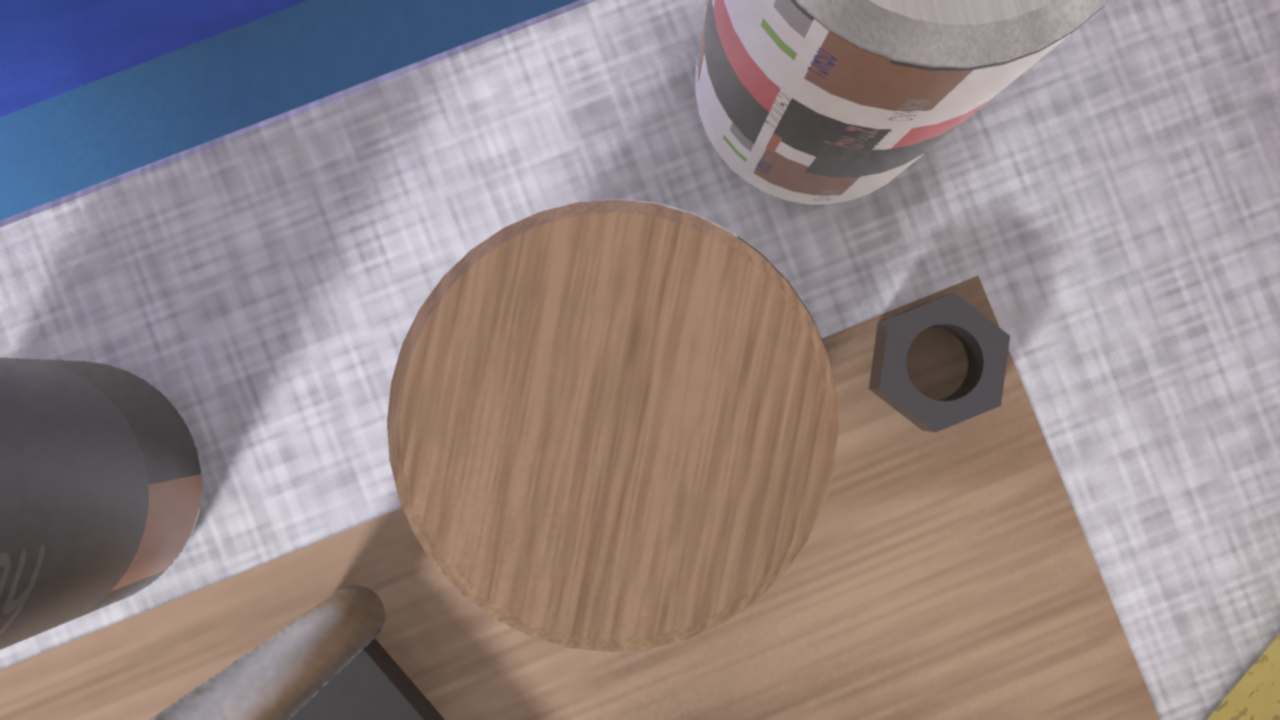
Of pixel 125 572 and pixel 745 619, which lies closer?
pixel 125 572

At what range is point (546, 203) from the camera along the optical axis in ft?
0.966

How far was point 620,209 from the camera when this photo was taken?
177mm

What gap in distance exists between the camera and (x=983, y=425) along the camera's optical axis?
0.293 metres

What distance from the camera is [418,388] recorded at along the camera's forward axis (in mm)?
176

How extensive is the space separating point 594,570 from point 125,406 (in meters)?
0.130

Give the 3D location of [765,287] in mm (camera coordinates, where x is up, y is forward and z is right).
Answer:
(10, 176, 16)

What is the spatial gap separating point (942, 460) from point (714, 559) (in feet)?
0.429

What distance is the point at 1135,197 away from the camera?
0.294m

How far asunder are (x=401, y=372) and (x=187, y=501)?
12.4cm

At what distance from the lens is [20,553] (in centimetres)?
20.5

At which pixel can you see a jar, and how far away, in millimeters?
(613, 425), 175 millimeters

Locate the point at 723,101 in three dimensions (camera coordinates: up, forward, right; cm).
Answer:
(4.8, 24.8, 1.5)

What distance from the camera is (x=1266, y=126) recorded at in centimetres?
29.5

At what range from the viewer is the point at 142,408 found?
27.0cm

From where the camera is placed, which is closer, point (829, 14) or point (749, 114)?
point (829, 14)

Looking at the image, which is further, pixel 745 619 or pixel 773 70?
pixel 745 619

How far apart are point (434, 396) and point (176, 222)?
145 millimetres
